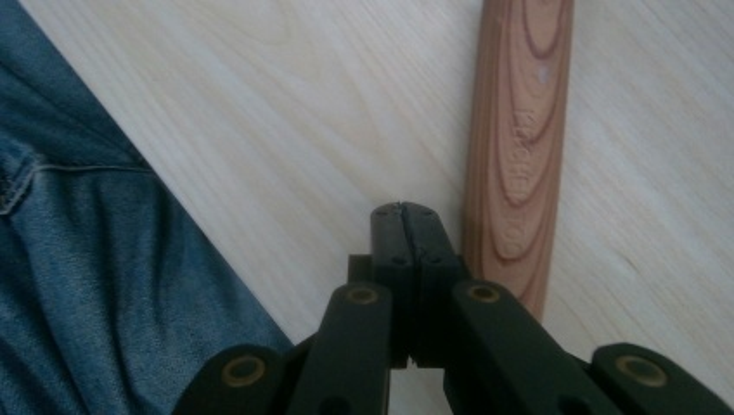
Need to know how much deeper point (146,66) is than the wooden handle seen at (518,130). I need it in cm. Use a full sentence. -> Seen from the camera, point (146,66) lies further off than the wooden handle seen at (518,130) by about 3.7 cm.
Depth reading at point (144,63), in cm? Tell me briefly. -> In camera coordinates, point (144,63) has a depth of 12.7 cm.
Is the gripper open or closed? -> The gripper is closed, with its fingertips together.
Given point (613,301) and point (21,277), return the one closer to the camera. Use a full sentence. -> Between point (613,301) and point (21,277), the one that comes first in depth is point (613,301).
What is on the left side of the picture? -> It is blue denim fabric, which looks like someone's jeans.
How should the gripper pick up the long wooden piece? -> Grip it across its narrow width, with one finger on each side, and lift gently.
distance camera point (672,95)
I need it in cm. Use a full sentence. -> Judging by eye, point (672,95) is 10.4 cm from the camera.
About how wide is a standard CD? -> A standard CD is about 12 centimetres across.
